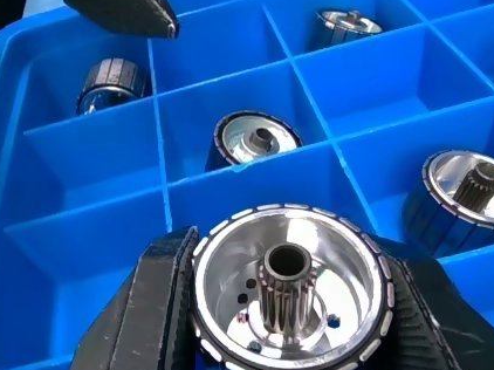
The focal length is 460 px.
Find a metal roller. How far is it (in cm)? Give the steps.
Location: (294, 290)
Endpoints: (192, 310), (391, 319)
Size in pixels = √((391 − 192)² + (319 − 310)²) = 199 px
Physical size ≈ 3.4 cm
Depth = focal length × physical size / size in pixels = 460 × 3.4 / 199 = 7.9 cm
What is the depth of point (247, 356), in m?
0.07
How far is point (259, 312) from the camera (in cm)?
8.4
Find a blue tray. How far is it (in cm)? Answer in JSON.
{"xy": [32, 228], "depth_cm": 14.0}
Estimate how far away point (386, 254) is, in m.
0.09
